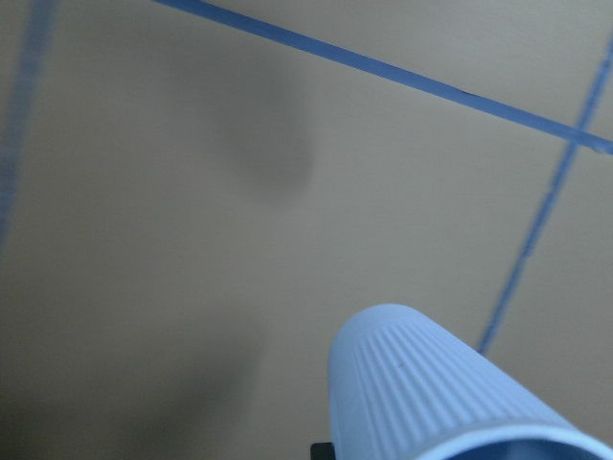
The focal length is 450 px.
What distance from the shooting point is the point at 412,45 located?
0.329 meters

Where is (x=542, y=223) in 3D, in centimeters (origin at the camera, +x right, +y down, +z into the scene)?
(19.3, -0.7, 36.4)

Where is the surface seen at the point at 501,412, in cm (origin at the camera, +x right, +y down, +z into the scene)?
(6.0, 5.6, 13.7)

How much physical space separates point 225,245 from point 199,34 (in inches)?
6.14

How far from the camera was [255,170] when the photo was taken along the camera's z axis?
0.342m

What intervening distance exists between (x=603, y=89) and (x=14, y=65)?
0.439m

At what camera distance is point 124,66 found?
0.319 metres

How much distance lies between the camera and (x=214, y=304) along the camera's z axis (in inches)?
14.29

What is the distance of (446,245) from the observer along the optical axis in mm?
364

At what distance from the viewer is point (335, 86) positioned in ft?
1.088

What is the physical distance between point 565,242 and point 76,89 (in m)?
0.400

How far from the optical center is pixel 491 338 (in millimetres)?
382

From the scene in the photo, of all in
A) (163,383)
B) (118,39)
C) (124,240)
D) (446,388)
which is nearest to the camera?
(446,388)

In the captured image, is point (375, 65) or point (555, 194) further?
point (555, 194)

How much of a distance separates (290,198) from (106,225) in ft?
0.469

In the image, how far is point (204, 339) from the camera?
1.210ft

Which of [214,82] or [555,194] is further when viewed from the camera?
[555,194]

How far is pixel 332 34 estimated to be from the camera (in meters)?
0.324

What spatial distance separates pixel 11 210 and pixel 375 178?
279mm

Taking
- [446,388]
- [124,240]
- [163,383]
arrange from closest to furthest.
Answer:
[446,388] < [124,240] < [163,383]

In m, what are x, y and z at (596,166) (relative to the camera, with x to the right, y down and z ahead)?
(0.233, -0.053, 0.357)

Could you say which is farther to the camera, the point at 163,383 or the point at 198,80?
the point at 163,383

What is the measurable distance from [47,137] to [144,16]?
113 millimetres
